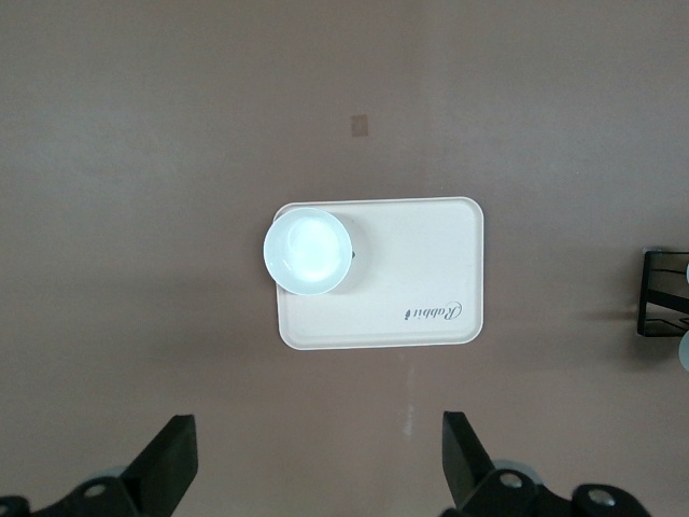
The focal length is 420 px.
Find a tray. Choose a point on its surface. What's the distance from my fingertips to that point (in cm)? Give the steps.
Where the fingertips would meet: at (321, 421), depth ≈ 16.4 cm
Tray: at (408, 270), depth ≈ 62.0 cm
Ahead = object depth − fingertip depth = 62.0 − 16.4 = 45.6 cm
Right of the fingertips ≈ 10.0 cm
Down from the fingertips ≈ -5.1 cm
Straight-line distance = √(ahead² + right² + down²) = √(45.6² + 10.0² + (-5.1)²) = 47.0 cm
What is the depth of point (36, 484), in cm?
66.0
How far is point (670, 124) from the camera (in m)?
0.595
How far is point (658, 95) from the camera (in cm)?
58.9
